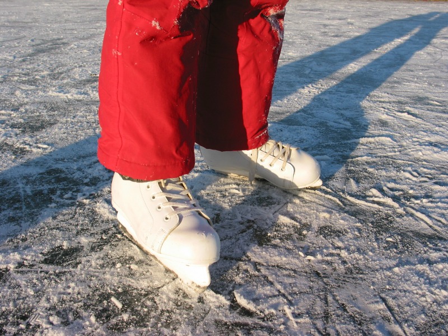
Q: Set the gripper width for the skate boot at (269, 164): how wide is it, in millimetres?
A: Probably around 79 mm.
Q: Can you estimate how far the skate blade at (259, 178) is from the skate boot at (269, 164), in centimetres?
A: Best guess: 6.0 cm.
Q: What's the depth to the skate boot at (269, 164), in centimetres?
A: It's 122.1 cm away.
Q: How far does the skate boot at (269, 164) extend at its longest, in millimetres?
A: It measures roughly 234 mm.
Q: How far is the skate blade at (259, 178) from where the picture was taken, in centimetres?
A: 127.1 cm from the camera.
